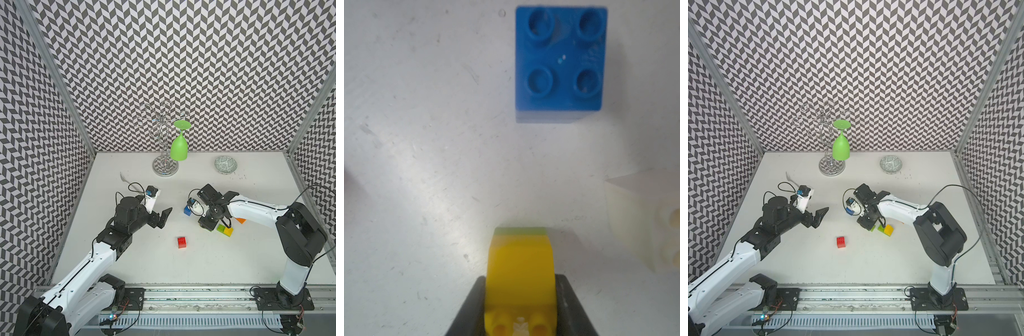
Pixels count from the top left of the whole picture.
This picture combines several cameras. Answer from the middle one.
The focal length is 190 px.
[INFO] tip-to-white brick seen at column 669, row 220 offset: Right 6.1 cm, then up 3.9 cm, then back 0.4 cm
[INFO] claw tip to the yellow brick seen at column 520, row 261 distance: 1.6 cm
